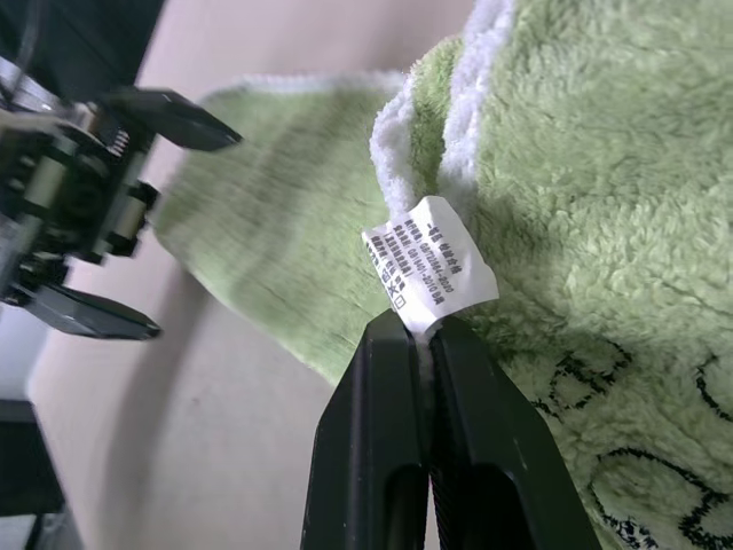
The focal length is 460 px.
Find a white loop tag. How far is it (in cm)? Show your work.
Pixel: (433, 274)
Edges: (384, 286), (472, 242)
Span in pixels = √((472 − 384)² + (286 − 242)²) = 98 px
Physical span ≈ 1.8 cm
Distance from the camera = focal length × physical span ÷ span in pixels = 460 × 1.8 ÷ 98 = 8.4 cm
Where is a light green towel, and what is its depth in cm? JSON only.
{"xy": [568, 125], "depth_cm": 8.1}
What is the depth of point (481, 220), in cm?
9.6
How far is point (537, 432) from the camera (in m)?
0.064
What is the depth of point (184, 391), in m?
0.227
